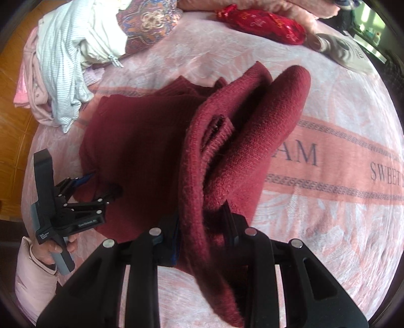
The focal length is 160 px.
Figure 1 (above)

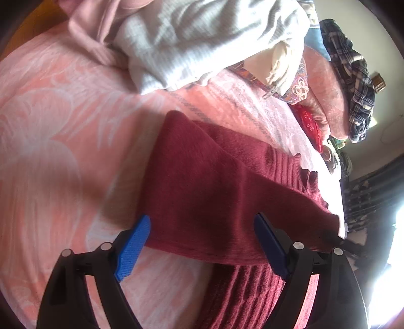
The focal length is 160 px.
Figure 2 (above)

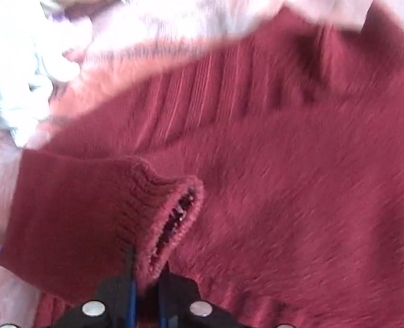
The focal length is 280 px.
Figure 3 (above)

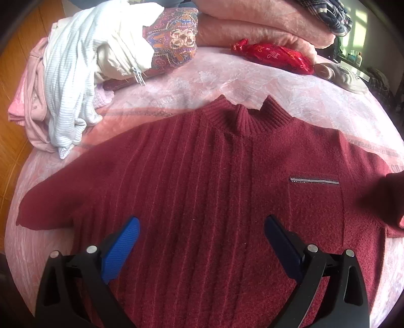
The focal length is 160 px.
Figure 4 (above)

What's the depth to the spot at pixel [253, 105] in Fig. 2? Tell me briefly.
It's roughly 34.9 cm from the lens.
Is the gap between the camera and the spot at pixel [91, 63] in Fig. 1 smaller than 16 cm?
no
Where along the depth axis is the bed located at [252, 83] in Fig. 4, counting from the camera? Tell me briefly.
Estimated at 32.1 cm.
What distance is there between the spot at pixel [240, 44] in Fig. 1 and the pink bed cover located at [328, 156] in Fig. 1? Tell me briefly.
About 34.9 cm.
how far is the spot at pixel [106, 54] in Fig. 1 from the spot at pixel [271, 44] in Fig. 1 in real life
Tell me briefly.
Around 43.7 cm, point to point.
